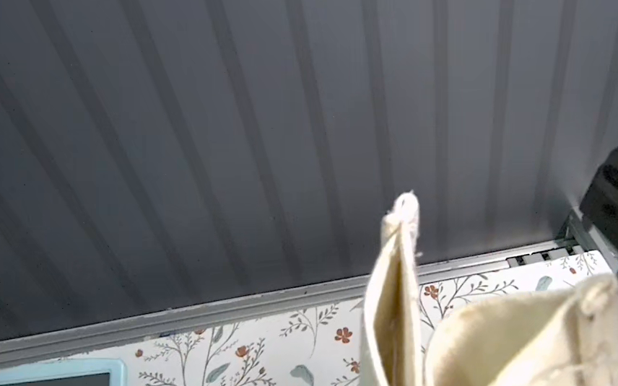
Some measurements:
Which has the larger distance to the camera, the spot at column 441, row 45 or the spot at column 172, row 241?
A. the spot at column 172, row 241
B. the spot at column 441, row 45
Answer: A. the spot at column 172, row 241
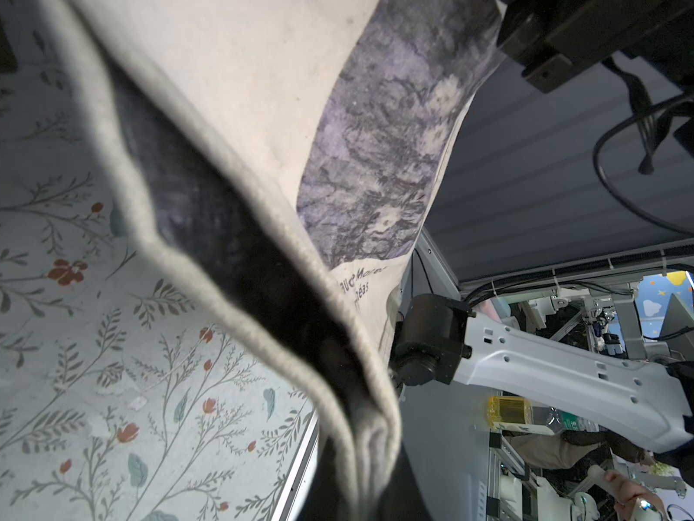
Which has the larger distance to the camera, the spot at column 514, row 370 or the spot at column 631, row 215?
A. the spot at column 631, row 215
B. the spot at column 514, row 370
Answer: A. the spot at column 631, row 215
